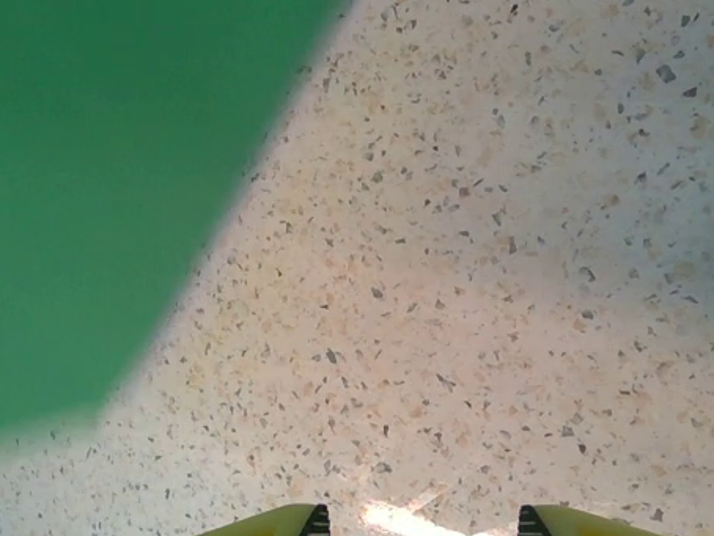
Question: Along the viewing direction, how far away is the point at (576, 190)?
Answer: The camera is 157 mm from the point at (576, 190).

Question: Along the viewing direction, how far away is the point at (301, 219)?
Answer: The camera is 205 mm from the point at (301, 219).

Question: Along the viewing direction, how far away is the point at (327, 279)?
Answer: The camera is 199 mm from the point at (327, 279).

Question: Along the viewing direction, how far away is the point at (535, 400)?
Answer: The camera is 162 mm from the point at (535, 400).

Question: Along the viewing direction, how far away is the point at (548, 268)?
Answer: The camera is 161 mm from the point at (548, 268).

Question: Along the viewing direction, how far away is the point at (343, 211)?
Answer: The camera is 196 mm from the point at (343, 211).

